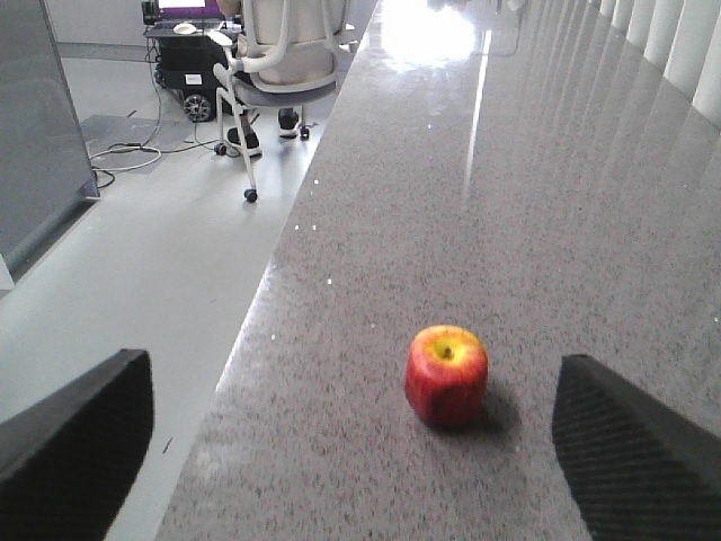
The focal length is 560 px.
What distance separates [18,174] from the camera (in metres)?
1.959

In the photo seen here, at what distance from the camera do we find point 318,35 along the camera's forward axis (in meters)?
2.196

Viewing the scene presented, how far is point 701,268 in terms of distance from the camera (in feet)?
2.068

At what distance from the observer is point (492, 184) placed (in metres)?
0.795

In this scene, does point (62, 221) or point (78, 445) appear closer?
point (78, 445)

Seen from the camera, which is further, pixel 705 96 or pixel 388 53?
pixel 388 53

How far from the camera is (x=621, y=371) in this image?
502mm

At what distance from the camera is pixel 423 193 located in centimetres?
77.3

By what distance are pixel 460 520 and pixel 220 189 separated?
7.555 feet

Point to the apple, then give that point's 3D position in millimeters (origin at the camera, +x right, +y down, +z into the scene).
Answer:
[447, 375], at (66, 91, 415)

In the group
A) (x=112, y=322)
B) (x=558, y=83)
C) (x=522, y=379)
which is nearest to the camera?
(x=522, y=379)

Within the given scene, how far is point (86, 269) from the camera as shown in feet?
6.682

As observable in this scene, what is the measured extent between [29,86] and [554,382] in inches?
82.65

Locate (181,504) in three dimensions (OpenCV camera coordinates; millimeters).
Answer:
(-126, 179, 399)

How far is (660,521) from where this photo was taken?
83mm

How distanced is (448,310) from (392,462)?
18.7 centimetres

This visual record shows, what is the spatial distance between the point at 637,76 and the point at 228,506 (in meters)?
1.184

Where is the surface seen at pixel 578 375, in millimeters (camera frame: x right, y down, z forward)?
(43, 24, 111)
